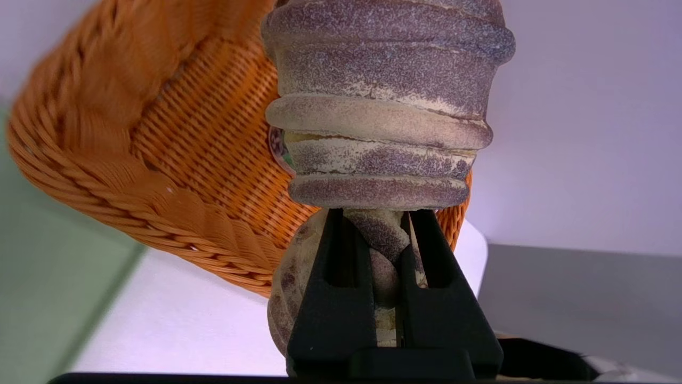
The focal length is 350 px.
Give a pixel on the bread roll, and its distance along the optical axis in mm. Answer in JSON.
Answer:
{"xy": [381, 155], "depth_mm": 81}

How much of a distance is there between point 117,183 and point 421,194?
6.15 inches

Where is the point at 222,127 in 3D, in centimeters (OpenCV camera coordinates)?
(-9.5, -5.3, 27.1)

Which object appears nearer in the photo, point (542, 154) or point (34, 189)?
point (34, 189)

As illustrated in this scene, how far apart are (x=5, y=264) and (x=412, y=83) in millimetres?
252

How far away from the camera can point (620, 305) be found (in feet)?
1.81

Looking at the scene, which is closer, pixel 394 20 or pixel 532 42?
pixel 394 20

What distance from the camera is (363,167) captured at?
8.3 cm

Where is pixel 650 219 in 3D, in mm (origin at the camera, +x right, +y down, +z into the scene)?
(305, 25, 341)

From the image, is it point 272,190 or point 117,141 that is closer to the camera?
point 117,141

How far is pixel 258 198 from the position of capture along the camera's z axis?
287mm

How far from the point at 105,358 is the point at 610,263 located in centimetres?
55.4

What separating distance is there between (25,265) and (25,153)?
10.0 centimetres

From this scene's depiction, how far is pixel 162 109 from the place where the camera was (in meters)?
0.24

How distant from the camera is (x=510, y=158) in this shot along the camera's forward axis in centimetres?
34.1

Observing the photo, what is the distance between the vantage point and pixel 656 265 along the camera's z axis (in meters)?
0.41

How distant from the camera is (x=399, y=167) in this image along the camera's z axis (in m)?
0.08

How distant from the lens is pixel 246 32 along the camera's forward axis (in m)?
0.27
